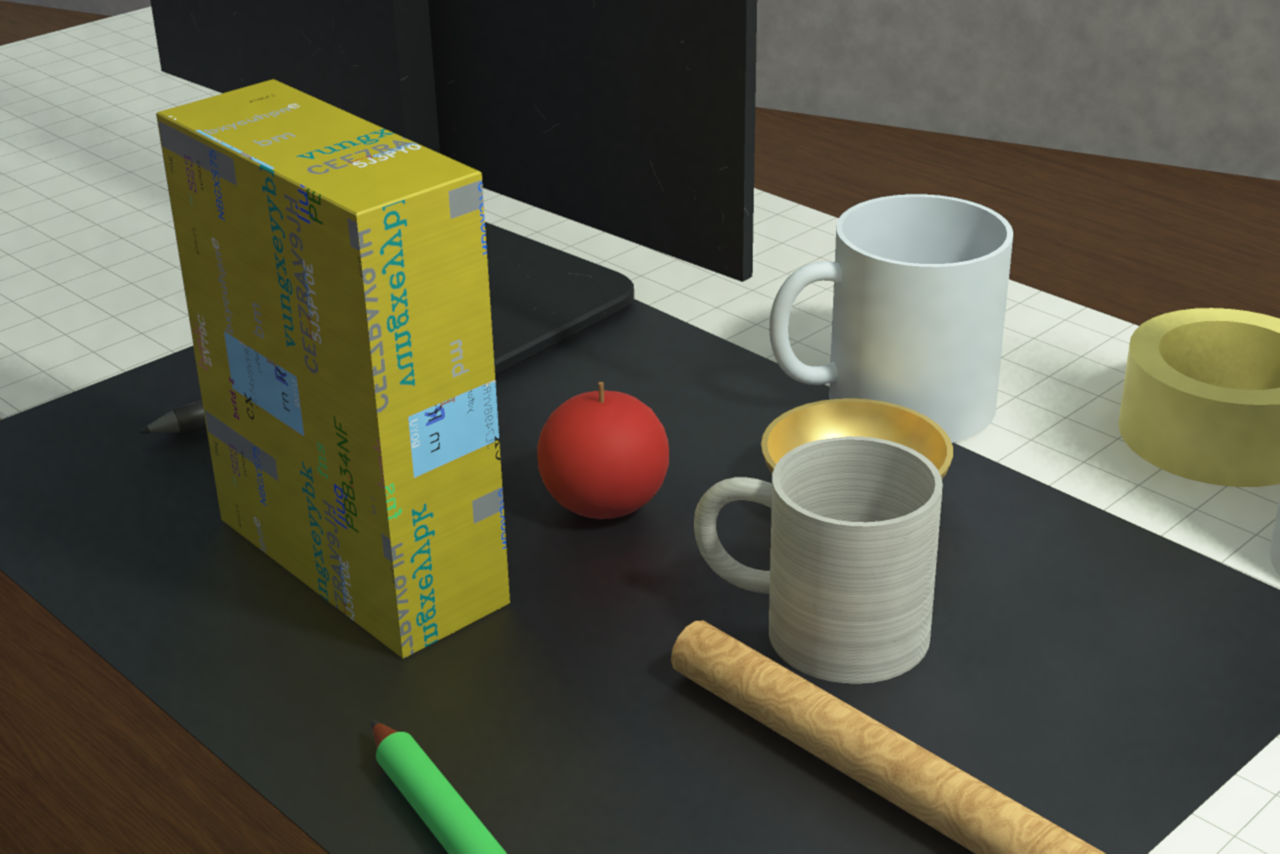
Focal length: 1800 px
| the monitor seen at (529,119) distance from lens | 98 centimeters. |
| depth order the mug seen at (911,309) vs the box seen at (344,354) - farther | The mug. |
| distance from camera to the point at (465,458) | 78 centimeters. |
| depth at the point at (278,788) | 73 centimeters. |
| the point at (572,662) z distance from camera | 80 centimeters. |
